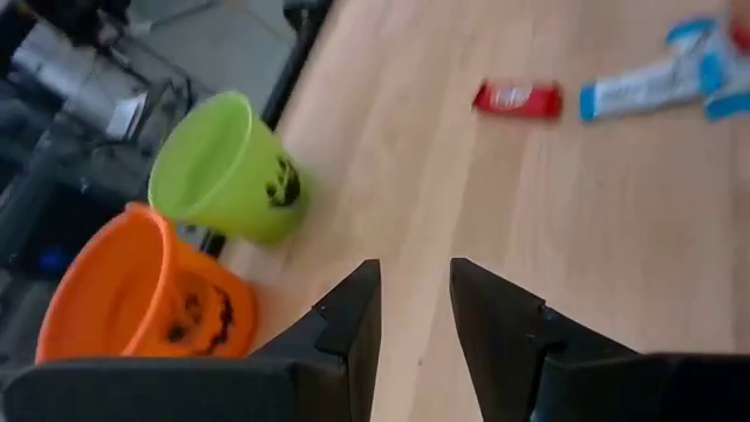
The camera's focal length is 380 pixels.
Which sideways direction, right or left, would not bring the gripper nearer to the red candy at (532,100) as the camera sees it?
left
From the camera's view, is it false that the red candy at (532,100) is to the left of the gripper?
yes
